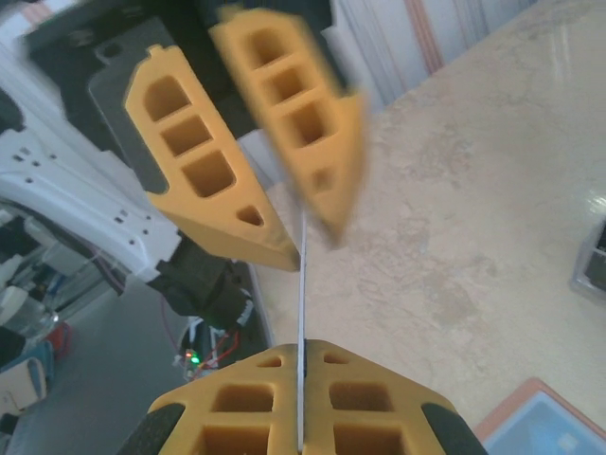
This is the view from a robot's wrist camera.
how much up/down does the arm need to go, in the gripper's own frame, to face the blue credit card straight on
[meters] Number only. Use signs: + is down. 0.180
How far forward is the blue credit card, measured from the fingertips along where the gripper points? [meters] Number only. 0.106
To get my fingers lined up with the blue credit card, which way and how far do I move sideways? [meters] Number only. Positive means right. 0.173
